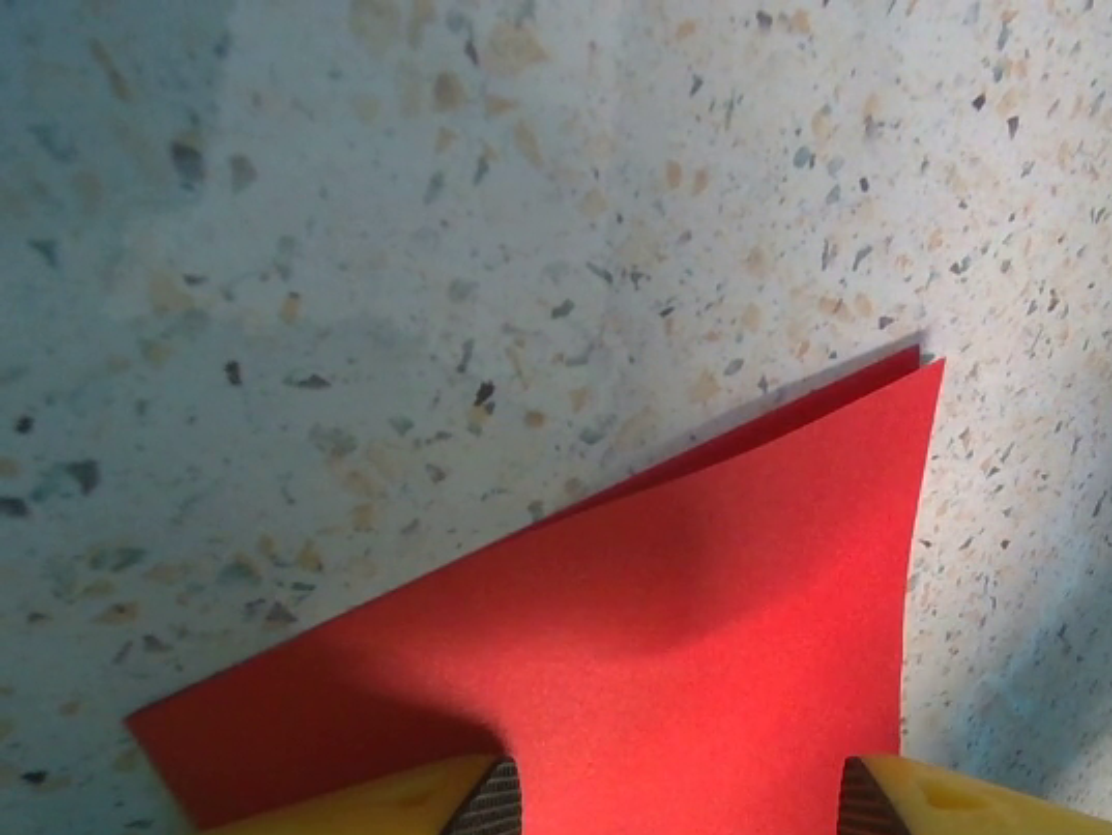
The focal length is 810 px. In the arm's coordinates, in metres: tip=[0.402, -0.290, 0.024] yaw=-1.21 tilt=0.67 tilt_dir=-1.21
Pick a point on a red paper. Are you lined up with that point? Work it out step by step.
Red paper: pixel (678, 651)
Going straight down, the gripper lands at: (617, 736)
Offset right in the image ~ 0.010 m
Offset up in the image ~ 0.009 m
Image right, in the arm's axes = (cos(yaw), sin(yaw)) = (cos(-1.21), sin(-1.21)) = (0.353, -0.936)
Image up, in the arm's axes = (-sin(yaw), cos(yaw)) = (0.936, 0.353)
Move = offset right * image right + offset up * image up = 0.010 * (0.353, -0.936) + 0.009 * (0.936, 0.353) = (0.012, -0.006) m
New position = tip + move = (0.402, -0.290) + (0.012, -0.006) = (0.414, -0.296) m
Distance to move = sqrt(0.012**2 + (-0.006)**2) = 0.013 m
Lined up (within 0.02 m)? 0.013 < 0.02, so yes
